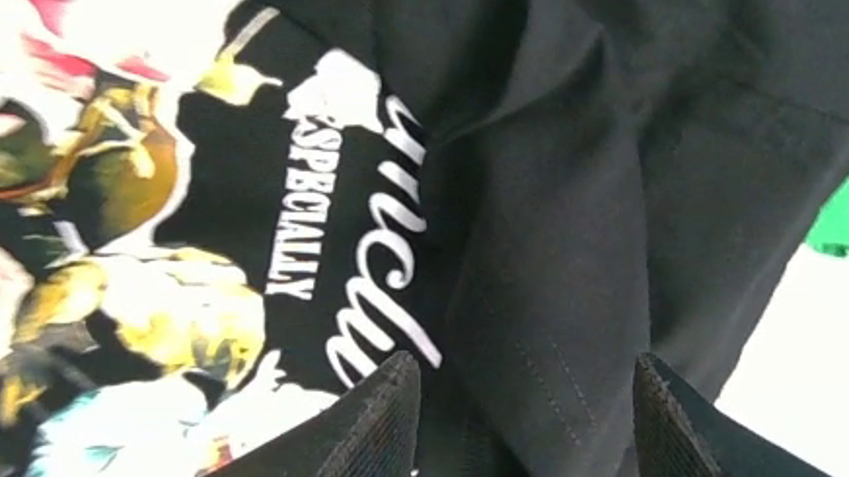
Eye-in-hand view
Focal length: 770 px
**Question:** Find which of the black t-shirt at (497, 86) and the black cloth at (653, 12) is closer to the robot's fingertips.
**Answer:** the black t-shirt

